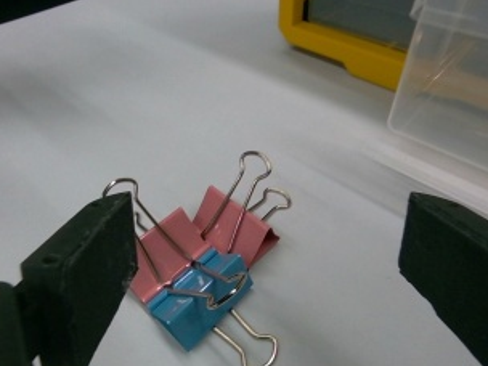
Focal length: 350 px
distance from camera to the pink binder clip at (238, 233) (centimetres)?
17.1
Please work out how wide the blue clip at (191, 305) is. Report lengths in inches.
1.0
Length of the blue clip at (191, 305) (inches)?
1.8
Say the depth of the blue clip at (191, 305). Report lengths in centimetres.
14.8
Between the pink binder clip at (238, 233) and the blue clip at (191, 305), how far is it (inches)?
1.6
